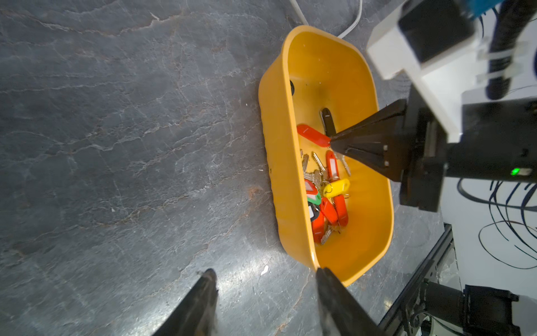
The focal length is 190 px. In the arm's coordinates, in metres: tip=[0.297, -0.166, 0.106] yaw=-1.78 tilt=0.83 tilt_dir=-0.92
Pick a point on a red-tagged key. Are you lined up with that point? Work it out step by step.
Red-tagged key: pixel (340, 204)
Going straight down, the gripper lands at: (205, 239)
Gap right in the image ≈ 0.195 m
Gap up in the image ≈ 0.024 m
Image right, in the arm's axes = (cos(yaw), sin(yaw)) = (cos(-1.78), sin(-1.78)) = (-0.208, -0.978)
Image up, in the arm's axes = (-sin(yaw), cos(yaw)) = (0.978, -0.208)
Move = gap right × image right + gap up × image up = 0.195 × (-0.208, -0.978) + 0.024 × (0.978, -0.208) = (-0.017, -0.196) m
Target = tip + move = (0.297, -0.166) + (-0.017, -0.196) = (0.280, -0.362) m
Length of the move = √((-0.017)² + (-0.196)²) = 0.197 m
Lined up (within 0.02 m)? 0.197 ≥ 0.02, so no
